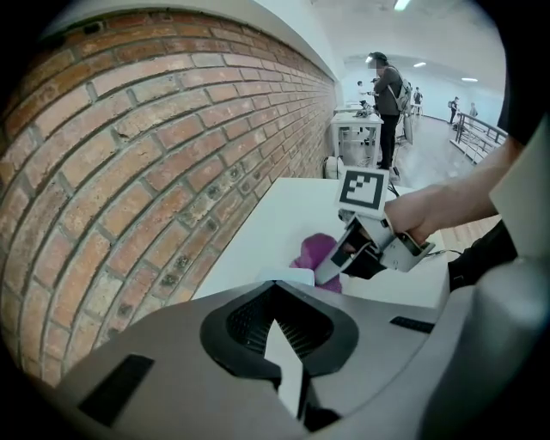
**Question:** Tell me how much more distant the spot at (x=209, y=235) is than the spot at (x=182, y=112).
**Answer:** about 128 millimetres

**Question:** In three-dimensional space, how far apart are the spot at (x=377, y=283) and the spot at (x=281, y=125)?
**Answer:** about 721 millimetres

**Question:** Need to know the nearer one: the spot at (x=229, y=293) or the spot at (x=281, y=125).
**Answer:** the spot at (x=229, y=293)

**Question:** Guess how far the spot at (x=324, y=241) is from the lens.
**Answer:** about 232 millimetres

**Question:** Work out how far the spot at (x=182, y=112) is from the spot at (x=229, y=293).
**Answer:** about 369 millimetres

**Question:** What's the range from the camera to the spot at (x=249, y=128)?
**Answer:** about 399 millimetres

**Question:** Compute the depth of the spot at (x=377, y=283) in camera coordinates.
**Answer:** about 232 millimetres

